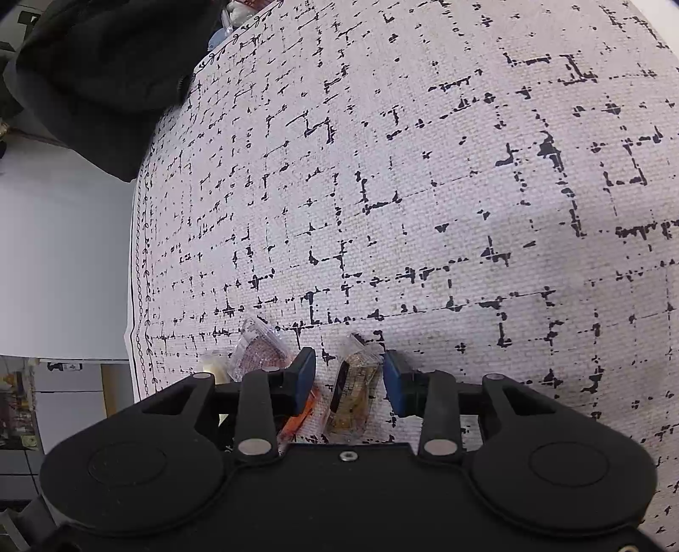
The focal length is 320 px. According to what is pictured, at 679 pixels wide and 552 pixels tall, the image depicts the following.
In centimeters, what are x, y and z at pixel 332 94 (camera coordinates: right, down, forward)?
(-1.1, -12.7, 19.3)

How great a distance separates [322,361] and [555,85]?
200 millimetres

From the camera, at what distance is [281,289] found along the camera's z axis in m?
0.209

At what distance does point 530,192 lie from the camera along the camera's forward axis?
0.389ft

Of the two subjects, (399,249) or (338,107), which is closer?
(399,249)

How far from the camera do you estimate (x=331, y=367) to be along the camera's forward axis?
0.179 m

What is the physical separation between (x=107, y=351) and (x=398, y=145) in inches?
53.71

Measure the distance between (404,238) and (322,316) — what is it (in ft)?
0.219

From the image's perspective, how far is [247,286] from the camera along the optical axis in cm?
23.3

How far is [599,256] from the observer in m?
0.101

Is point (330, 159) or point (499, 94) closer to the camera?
point (499, 94)

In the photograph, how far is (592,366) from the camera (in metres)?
0.098

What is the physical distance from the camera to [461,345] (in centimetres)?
13.3

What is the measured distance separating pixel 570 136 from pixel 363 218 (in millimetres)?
117

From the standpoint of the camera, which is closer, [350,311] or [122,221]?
[350,311]

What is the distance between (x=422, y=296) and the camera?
5.76 inches

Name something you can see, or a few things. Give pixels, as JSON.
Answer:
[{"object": "clear wrapper", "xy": [352, 393]}]

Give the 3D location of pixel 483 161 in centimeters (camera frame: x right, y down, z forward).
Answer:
(6.3, -5.5, 13.2)
